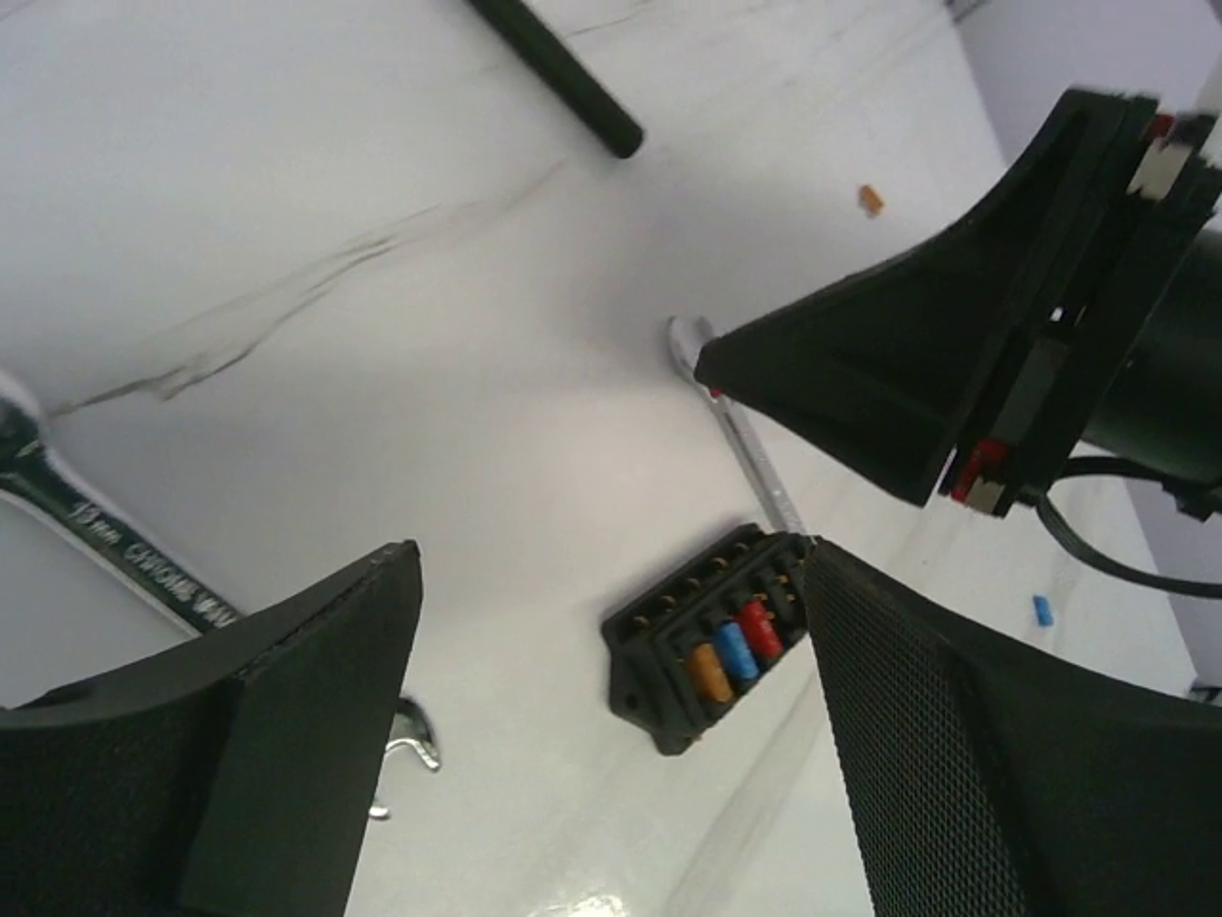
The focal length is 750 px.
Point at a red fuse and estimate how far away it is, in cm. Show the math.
Position in the image: (753, 619)
Edge pixels: (745, 603), (773, 660)
Apparent size = sqrt((773 - 745)**2 + (660 - 603)**2) = 64 px
Physical size ~ 2.2 cm
Distance from the camera = focal length * physical size / apparent size = 750 * 2.2 / 64 = 25.8 cm
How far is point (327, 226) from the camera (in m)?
0.245
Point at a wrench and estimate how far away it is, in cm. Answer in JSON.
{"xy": [35, 478], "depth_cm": 17.5}
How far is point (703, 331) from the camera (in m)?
0.347
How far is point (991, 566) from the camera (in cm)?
45.5
